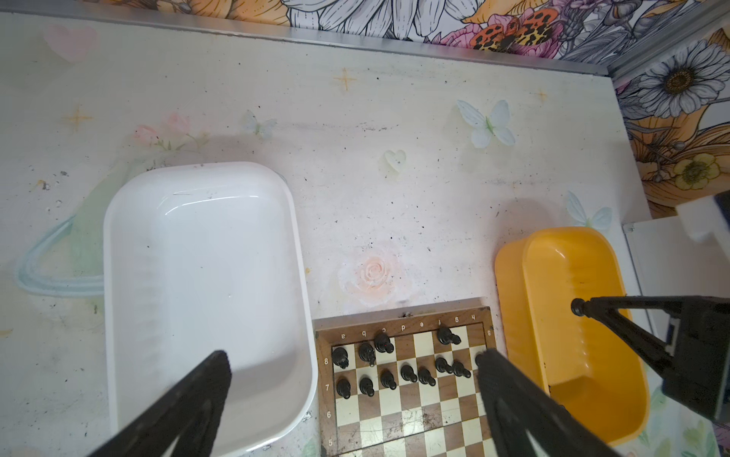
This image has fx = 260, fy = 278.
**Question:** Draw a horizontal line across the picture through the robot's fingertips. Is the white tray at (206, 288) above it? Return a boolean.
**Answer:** true

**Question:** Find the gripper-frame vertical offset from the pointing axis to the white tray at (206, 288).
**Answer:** down by 10.6 cm

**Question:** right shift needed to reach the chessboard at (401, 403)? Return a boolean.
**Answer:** true

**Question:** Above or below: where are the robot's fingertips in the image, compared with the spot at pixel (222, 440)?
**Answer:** above

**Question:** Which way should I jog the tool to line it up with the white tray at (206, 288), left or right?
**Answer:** left

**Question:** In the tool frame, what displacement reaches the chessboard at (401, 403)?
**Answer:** right by 5.6 cm, down by 22.9 cm, forward by 11.7 cm

